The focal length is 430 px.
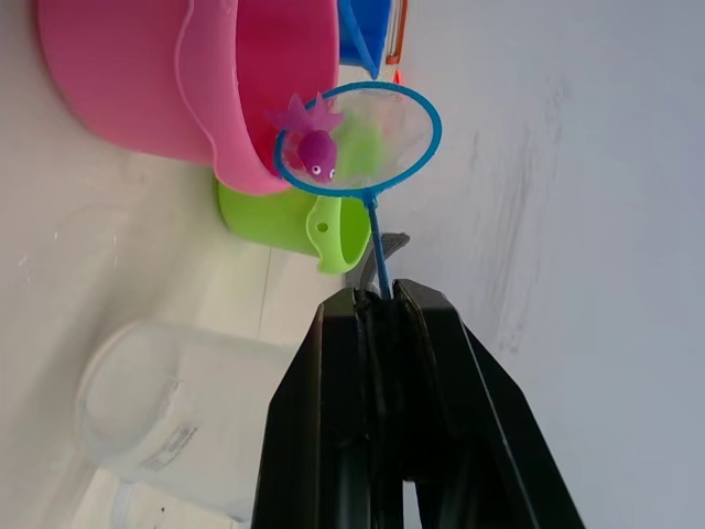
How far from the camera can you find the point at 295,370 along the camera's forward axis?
0.067m

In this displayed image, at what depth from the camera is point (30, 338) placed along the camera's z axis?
0.632 feet

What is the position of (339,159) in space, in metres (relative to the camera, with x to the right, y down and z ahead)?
(-0.005, -0.041, 0.172)

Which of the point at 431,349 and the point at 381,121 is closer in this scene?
the point at 431,349

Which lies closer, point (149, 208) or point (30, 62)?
point (30, 62)

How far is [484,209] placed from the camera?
74.2 centimetres

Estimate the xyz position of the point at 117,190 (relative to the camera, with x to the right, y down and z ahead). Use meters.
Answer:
(-0.124, -0.037, 0.225)

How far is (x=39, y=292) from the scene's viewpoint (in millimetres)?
193

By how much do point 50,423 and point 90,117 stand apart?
14.8cm

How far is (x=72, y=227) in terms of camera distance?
0.668ft

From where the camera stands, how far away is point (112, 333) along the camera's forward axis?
23.7cm

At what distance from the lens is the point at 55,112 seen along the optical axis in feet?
0.594

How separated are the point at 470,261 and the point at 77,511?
646 mm

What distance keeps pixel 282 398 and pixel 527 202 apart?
735 millimetres

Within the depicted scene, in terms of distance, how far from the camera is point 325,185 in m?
0.166

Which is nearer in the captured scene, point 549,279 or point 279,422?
point 279,422

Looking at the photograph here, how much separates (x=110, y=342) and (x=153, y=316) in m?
0.034

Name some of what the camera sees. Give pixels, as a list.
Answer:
- net (358,137)
